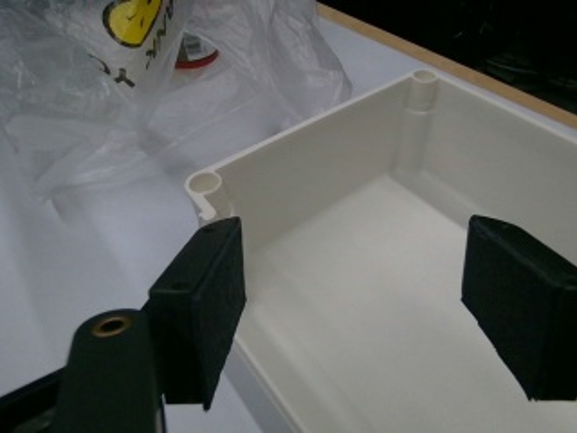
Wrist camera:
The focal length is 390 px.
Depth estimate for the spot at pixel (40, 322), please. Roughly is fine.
That's 250 millimeters.
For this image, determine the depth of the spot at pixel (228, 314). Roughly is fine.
The depth is 87 millimeters.
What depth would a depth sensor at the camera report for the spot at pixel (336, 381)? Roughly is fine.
Depth: 214 millimeters.
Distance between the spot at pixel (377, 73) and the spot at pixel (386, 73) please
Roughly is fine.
Straight line: 10 millimeters.
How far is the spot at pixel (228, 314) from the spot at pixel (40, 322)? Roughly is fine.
Estimated: 218 millimeters.
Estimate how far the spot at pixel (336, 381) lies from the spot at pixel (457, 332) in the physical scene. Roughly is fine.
I get 79 millimeters.
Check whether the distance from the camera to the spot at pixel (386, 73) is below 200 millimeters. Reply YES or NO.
NO.
